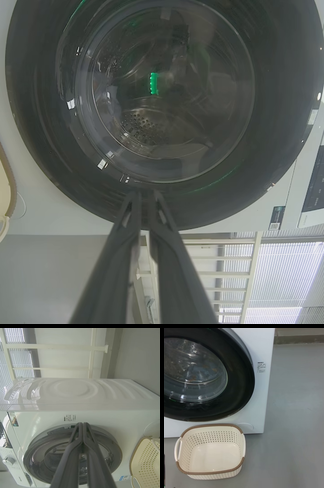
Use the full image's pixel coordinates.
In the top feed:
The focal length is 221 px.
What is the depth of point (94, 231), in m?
0.53
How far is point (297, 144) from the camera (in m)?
0.37
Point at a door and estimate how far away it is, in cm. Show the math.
Pixel: (281, 90)
Edge pixels: (13, 114), (309, 114)
Apparent size = 309 - 13 = 296 px
Actual size ≈ 50.7 cm
Depth = focal length × actual size / apparent size = 221 × 50.7 / 296 = 37.9 cm
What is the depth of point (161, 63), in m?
0.40
